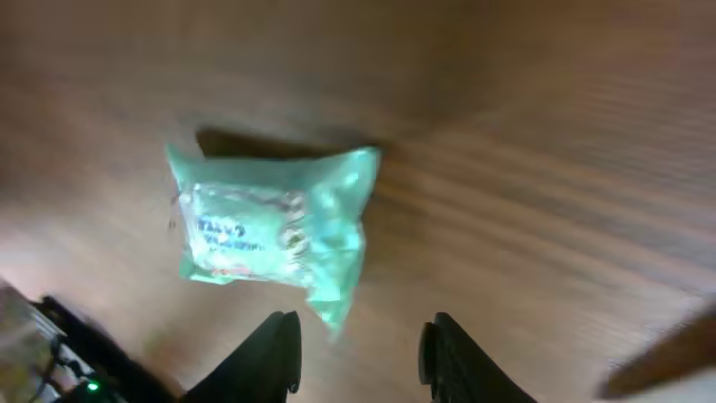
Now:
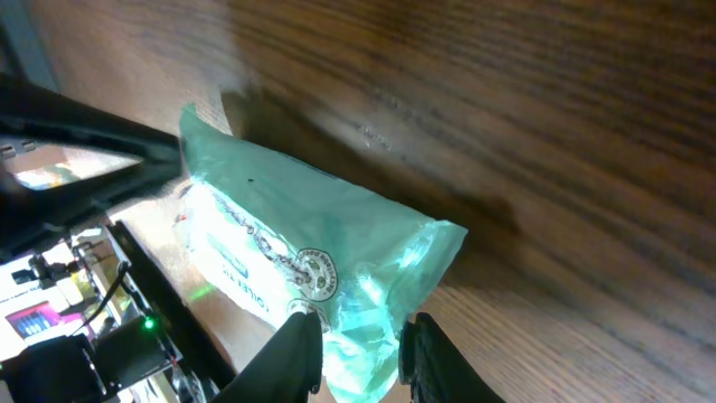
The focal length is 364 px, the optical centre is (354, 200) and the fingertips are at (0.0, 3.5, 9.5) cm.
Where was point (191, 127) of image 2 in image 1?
[179, 158]
